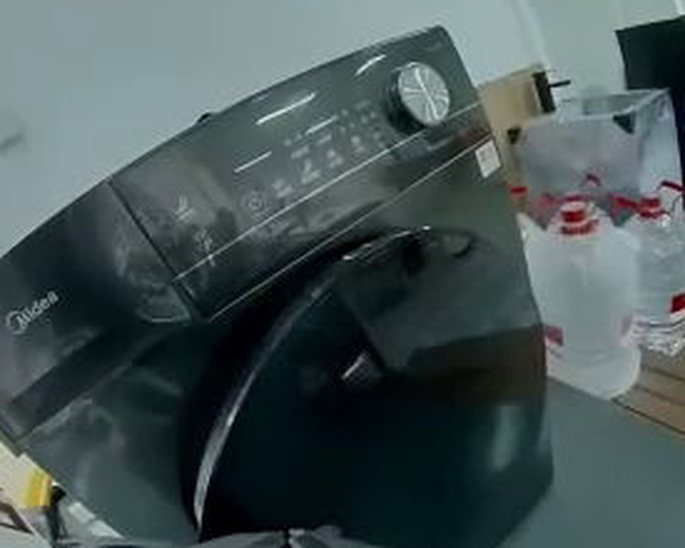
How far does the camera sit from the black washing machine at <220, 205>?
0.284 meters

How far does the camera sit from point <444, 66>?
0.392 meters

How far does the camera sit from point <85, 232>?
0.233 meters

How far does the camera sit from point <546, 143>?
1.377 meters

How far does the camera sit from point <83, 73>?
0.814 meters

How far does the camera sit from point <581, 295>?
0.848 meters

